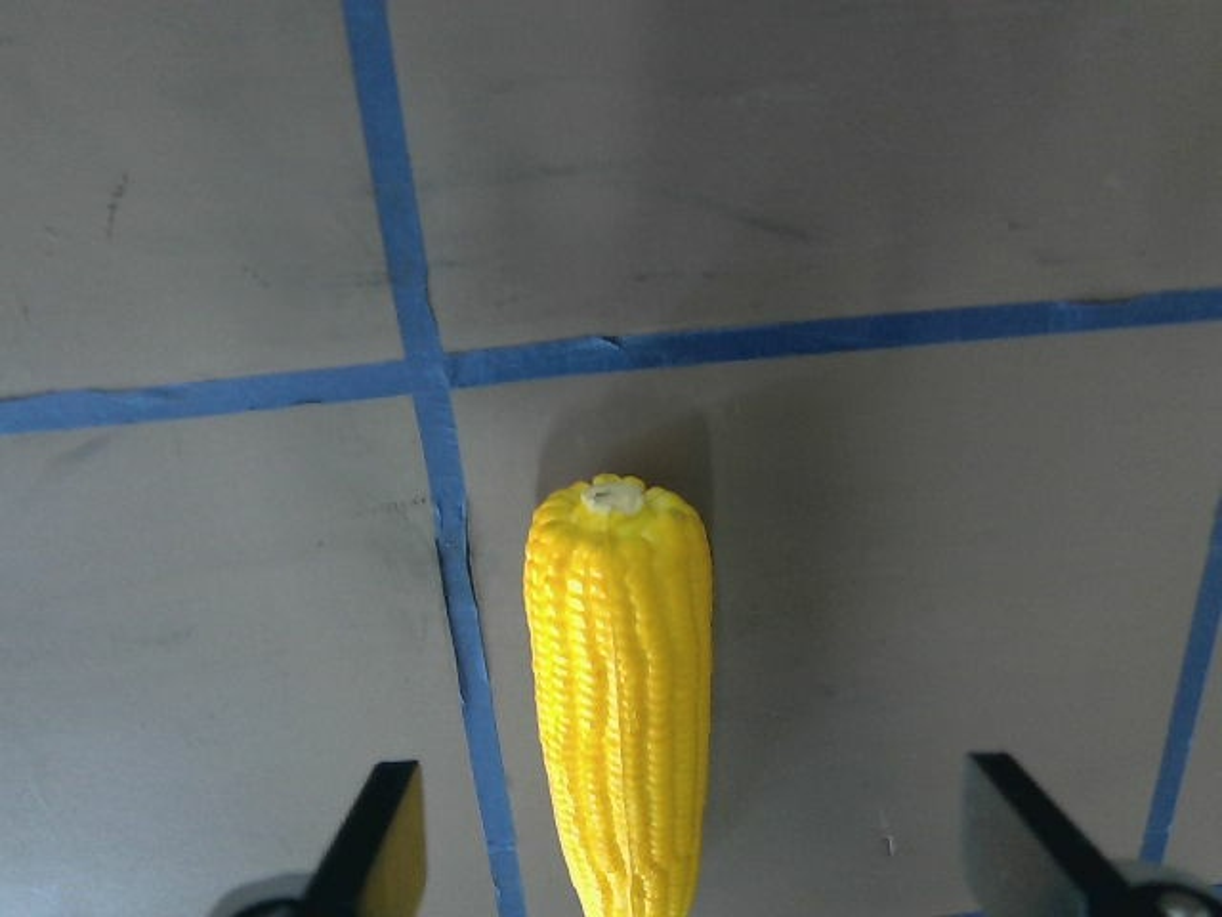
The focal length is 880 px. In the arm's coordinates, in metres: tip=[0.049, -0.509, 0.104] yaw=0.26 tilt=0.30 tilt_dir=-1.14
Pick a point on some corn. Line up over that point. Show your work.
Corn: at (617, 581)
Spot straight below the gripper: (652, 592)
Offset right in the image ≈ -0.008 m
Offset up in the image ≈ 0.003 m
Image right, in the arm's axes = (cos(yaw), sin(yaw)) = (cos(0.26), sin(0.26)) = (0.966, 0.257)
Image up, in the arm's axes = (-sin(yaw), cos(yaw)) = (-0.257, 0.966)
Move = offset right × image right + offset up × image up = -0.008 × (0.966, 0.257) + 0.003 × (-0.257, 0.966) = (-0.008, 0.001) m
Goal = tip + move = (0.049, -0.509) + (-0.008, 0.001) = (0.041, -0.508) m
Distance to move = √((-0.008)² + 0.001²) = 0.008 m
Lined up before moving (within 0.02 m)? 0.008 < 0.02, so yes
